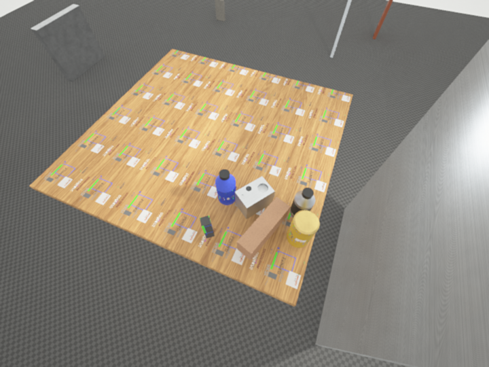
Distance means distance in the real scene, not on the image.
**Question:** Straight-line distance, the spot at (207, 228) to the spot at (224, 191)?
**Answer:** 0.115 meters

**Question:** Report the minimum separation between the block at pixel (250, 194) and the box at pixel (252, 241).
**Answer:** 0.014 meters

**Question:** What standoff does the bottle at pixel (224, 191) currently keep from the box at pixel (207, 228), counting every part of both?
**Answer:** 0.085 meters

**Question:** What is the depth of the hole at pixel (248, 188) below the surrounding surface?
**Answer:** 0.022 meters

